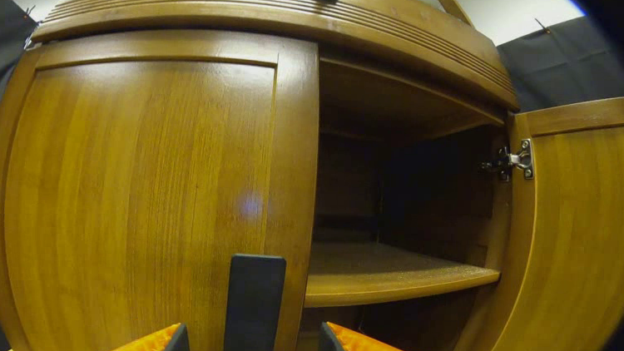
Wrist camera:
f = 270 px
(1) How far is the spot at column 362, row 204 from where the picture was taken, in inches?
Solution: The spot at column 362, row 204 sits about 21.2in away.
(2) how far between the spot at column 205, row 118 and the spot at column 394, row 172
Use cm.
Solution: About 41.7cm.
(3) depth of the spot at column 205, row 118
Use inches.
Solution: Somewhere near 6.5in.
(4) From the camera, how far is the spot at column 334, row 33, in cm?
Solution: 19.3cm.
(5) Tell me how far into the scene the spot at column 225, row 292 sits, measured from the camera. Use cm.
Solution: Around 15.7cm.
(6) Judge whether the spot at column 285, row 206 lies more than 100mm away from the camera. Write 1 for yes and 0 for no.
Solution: 1
